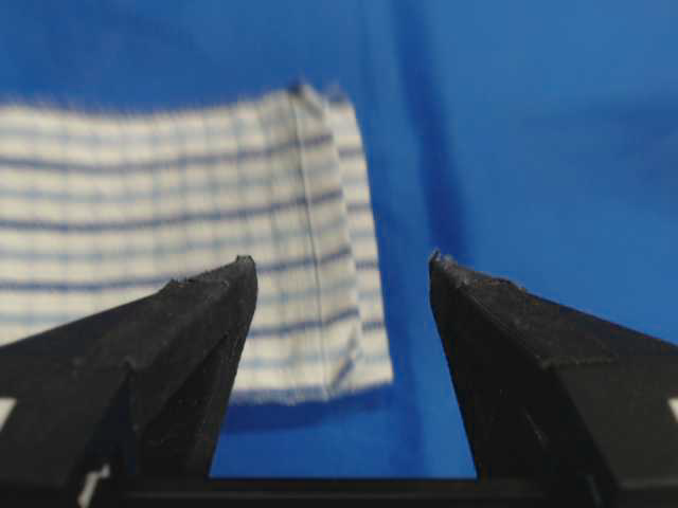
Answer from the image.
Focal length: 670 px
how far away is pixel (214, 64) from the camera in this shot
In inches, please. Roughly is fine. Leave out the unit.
13

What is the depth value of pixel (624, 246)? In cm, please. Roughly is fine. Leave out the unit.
30

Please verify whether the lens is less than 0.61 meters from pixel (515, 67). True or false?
True.

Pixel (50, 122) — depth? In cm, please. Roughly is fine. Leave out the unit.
31

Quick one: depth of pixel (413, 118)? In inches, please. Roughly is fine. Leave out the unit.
13

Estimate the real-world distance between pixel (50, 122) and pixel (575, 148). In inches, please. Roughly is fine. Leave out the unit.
10

